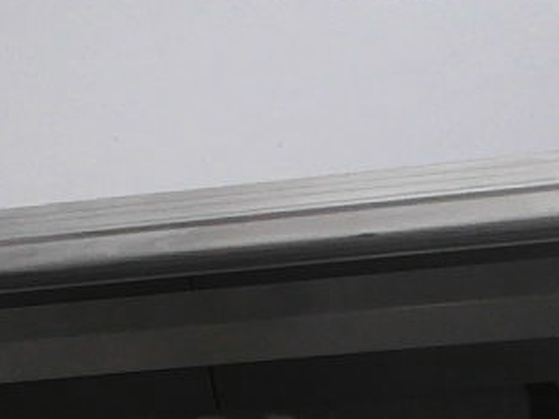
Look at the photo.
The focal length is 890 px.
### Estimate how far from the lens point column 503, row 163 is. No need to be exact. Reply in plain English.
I'd say 24 centimetres.

### What distance separates point column 70, row 316 from point column 181, row 130? No need to be exact. Reply in plain English.
That's roughly 6 centimetres.

### how far between point column 332, row 312 and point column 206, row 316
No need to be exact. Reply in plain English.
Close to 4 centimetres.

### Camera distance of point column 543, row 250? No need to be exact. Reply in plain English.
Around 24 centimetres.

### Give me the depth of point column 181, row 130. No need to be exact. Reply in plain English.
It's roughly 25 centimetres from the lens.

### How far back from the lens is point column 263, row 277? No need to be exact. Reply in plain English.
It's 24 centimetres away.

